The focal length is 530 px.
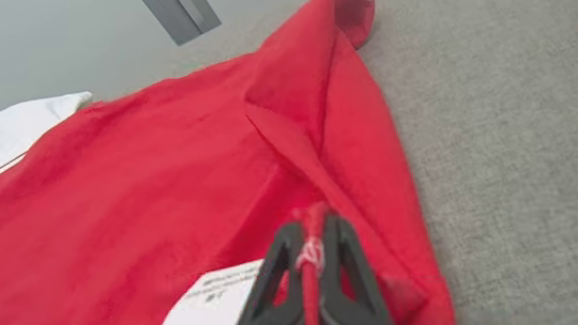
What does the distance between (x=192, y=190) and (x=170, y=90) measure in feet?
0.33

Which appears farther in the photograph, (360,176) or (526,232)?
(360,176)

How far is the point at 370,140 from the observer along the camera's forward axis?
8.35 inches

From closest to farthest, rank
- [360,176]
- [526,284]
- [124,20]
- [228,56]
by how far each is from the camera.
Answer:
[526,284], [360,176], [228,56], [124,20]

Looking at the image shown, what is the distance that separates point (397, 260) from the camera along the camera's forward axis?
0.17 m

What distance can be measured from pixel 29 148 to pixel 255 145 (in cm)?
20.5

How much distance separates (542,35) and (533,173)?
0.08m

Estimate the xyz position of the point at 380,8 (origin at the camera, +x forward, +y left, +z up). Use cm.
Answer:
(30.9, -5.2, 9.0)

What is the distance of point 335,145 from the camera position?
0.22m

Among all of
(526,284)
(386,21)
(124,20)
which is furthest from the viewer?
(124,20)

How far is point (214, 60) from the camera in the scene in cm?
37.7

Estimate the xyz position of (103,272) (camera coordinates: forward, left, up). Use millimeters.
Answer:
(246, 87, -51)

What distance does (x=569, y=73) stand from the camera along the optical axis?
0.21 meters

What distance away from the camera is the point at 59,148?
1.146 feet

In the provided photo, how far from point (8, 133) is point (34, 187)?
0.288 ft

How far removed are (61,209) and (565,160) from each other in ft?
0.85

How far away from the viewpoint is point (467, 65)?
237mm

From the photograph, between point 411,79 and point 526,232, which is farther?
point 411,79

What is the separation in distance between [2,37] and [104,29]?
0.14 meters

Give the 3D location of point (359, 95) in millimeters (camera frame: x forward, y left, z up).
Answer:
(234, -30, 30)

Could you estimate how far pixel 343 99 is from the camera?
23.3 cm

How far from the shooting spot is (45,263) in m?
0.27
